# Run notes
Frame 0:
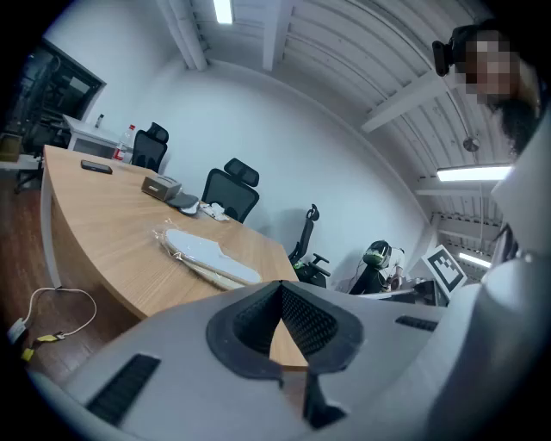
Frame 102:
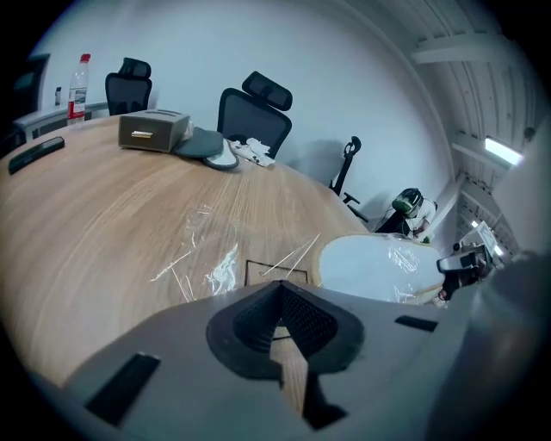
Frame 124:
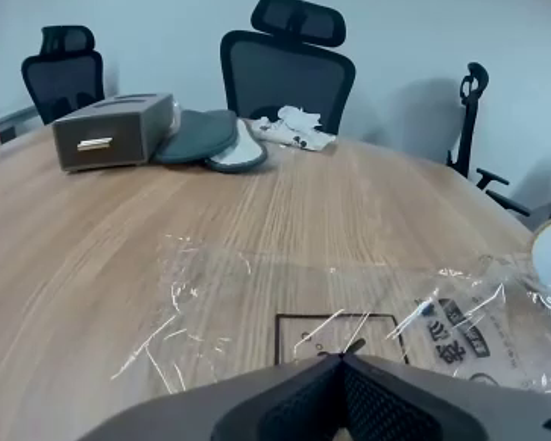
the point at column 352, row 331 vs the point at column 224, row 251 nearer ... The point at column 352, row 331.
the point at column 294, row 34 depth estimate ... 0.8 m.
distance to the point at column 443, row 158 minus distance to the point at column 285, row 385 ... 1.2 m.
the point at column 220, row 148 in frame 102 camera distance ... 0.3 m.
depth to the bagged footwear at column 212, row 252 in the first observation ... 0.3 m.
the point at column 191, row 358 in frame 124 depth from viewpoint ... 0.1 m.
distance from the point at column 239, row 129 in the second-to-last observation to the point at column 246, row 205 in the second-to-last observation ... 0.8 m.
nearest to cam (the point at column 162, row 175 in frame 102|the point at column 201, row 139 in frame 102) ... The point at column 162, row 175 in frame 102.
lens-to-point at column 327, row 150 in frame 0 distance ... 1.7 m.
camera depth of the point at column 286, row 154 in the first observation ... 1.6 m.
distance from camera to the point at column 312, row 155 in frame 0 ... 1.7 m.
